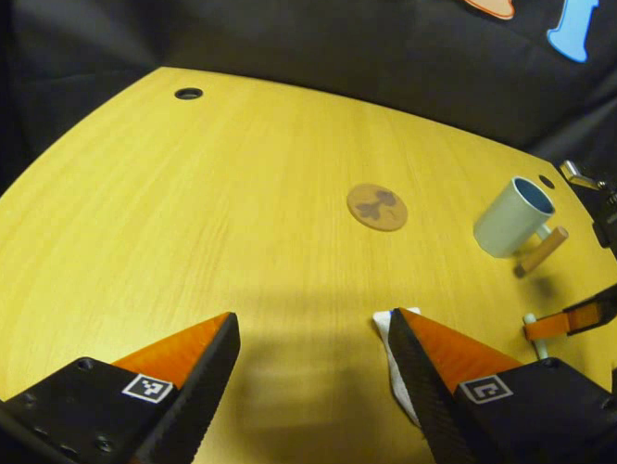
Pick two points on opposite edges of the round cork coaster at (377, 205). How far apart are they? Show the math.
Physical size ≈ 7.9 cm
Opposite edges: (348, 193), (405, 221)
Apparent size = √((405 − 348)² + (221 − 193)²) = 64 px
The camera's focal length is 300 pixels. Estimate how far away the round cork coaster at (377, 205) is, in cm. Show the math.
Distance = focal length × physical size ÷ apparent size = 300 × 7.9 ÷ 64 = 37.0 cm
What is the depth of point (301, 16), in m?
0.47
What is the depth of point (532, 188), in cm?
32.4
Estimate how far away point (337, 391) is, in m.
0.18
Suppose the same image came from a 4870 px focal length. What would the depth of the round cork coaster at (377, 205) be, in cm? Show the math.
Distance = focal length × physical size ÷ apparent size = 4870 × 7.9 ÷ 64 = 601.1 cm
